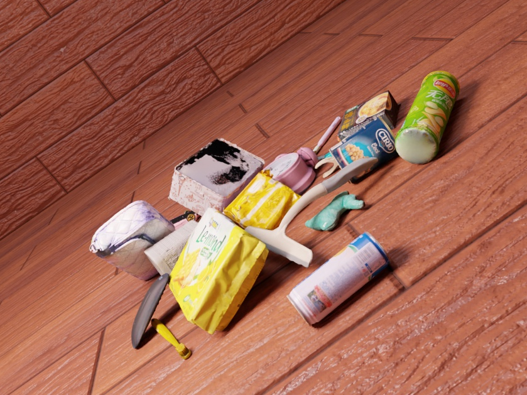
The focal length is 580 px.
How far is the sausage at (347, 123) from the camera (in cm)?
129.5
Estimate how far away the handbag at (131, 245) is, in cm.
115.9
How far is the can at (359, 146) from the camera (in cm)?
102.9
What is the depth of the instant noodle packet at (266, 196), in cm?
106.5
